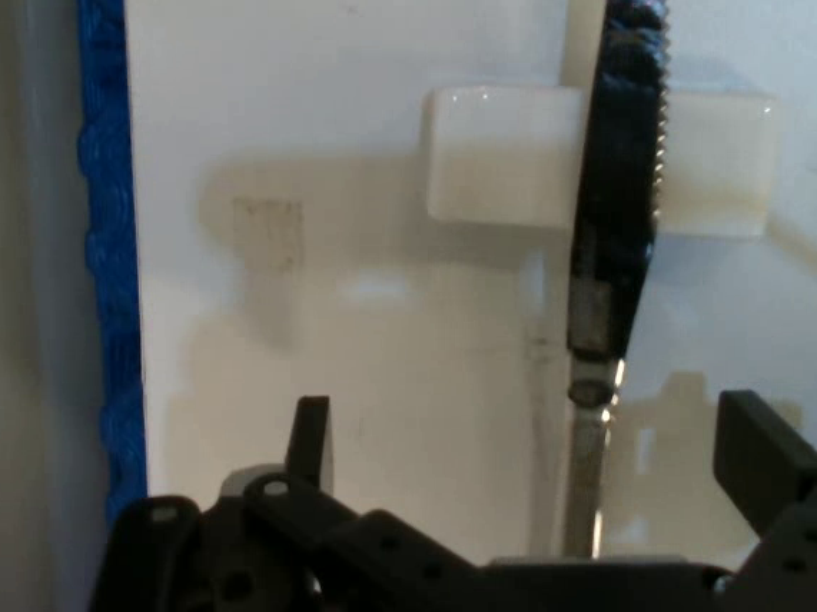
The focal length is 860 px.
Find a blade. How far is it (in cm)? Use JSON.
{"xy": [627, 117], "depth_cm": 18.8}
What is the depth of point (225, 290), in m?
0.233
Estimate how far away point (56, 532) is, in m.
0.606
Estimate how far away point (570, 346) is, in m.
0.209
